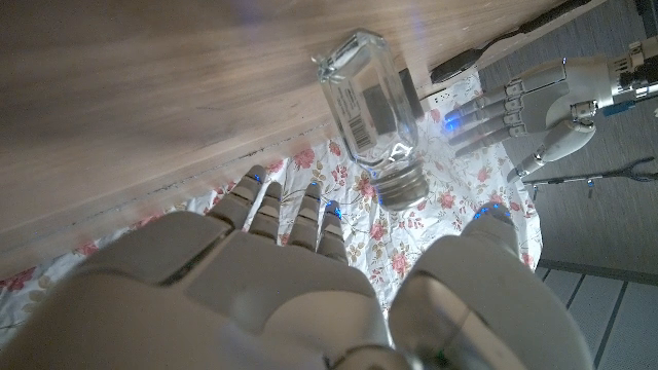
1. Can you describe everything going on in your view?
My pale robotic hand fills the near part of the view, with its fingers and thumb spread near a clear container with a barcode and a metallic cap. Behind it are a wooden surface and a white cloth printed with red flowers. Another robotic hand with a blue glow at its fingertips reaches in from the right, above a grey floor.
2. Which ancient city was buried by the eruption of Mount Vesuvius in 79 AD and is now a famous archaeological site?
That city was Pompeii.
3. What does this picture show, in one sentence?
It shows my robotic hand near a clear, metal-capped container, with a second robotic hand, a flowered cloth and a wooden surface around it.
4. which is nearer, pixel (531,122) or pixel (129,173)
Pixel (129,173)
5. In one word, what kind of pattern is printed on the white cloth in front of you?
Floral
